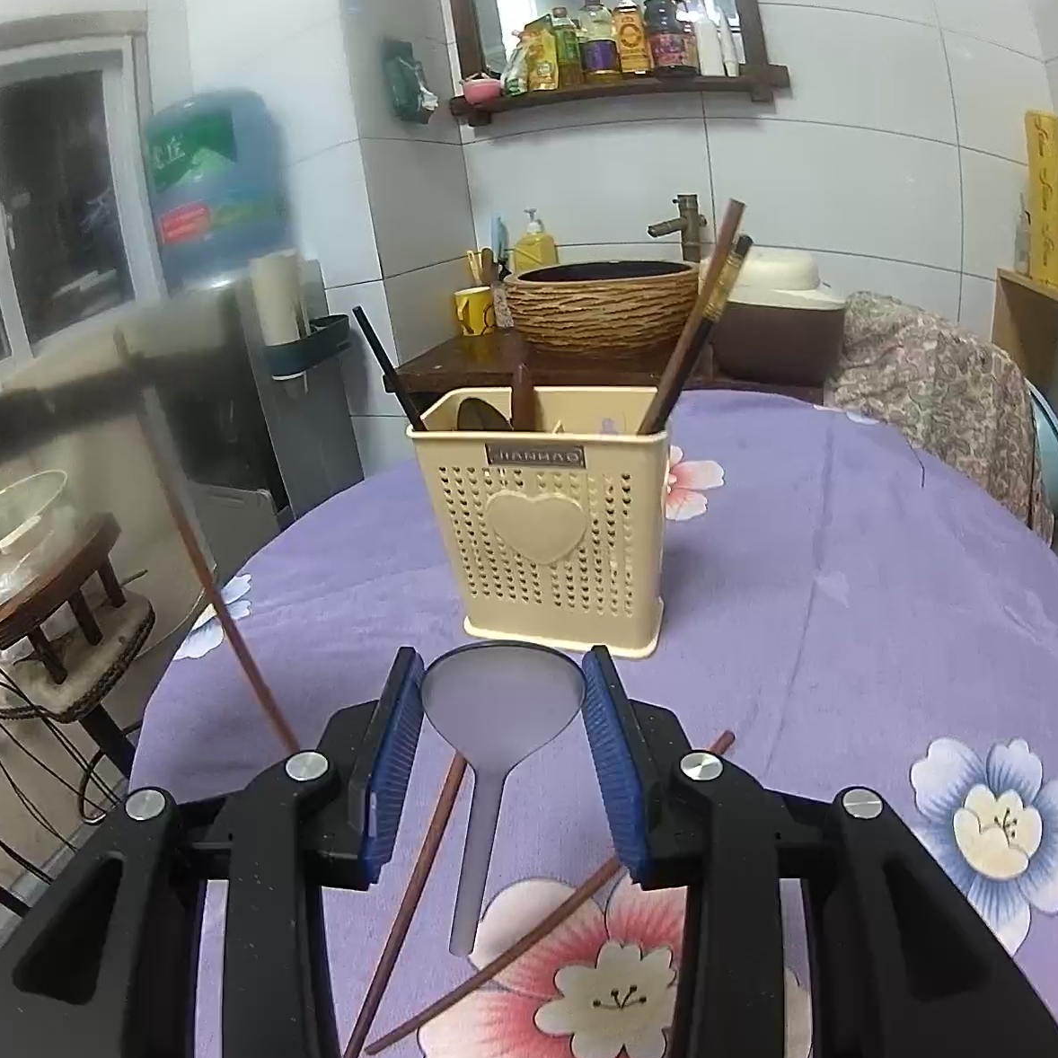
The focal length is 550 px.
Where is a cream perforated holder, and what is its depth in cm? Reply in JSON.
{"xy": [555, 535], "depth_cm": 30.8}
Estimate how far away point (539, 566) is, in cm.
32.8
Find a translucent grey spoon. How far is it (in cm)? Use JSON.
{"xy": [497, 706], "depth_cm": 11.3}
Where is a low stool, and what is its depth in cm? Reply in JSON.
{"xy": [70, 607], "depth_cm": 55.8}
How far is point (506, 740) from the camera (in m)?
0.110
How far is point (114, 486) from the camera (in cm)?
98.5
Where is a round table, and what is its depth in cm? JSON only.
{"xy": [905, 571], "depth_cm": 35.1}
